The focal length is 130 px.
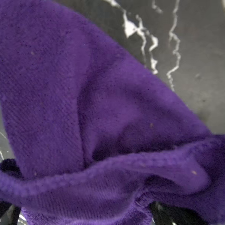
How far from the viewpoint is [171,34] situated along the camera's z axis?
0.221 feet

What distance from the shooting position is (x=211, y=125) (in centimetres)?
8.7

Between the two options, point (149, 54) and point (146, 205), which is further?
point (146, 205)

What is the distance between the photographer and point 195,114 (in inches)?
3.24

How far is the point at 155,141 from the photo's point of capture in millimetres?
80

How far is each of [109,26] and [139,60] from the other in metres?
0.02

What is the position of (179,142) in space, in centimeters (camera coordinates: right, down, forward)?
(3.7, 1.6, 8.1)

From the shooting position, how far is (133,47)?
6.8 centimetres

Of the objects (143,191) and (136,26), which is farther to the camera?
(143,191)

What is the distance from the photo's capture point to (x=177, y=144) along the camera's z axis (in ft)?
0.27

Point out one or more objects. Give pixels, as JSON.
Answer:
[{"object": "purple cloth", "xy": [87, 116]}]

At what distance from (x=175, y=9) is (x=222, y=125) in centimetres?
6.5

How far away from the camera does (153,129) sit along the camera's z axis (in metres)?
0.08

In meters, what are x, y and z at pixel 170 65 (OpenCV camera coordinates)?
(0.028, -0.022, 0.073)

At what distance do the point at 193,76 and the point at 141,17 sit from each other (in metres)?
0.04

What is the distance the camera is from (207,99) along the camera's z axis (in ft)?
0.26
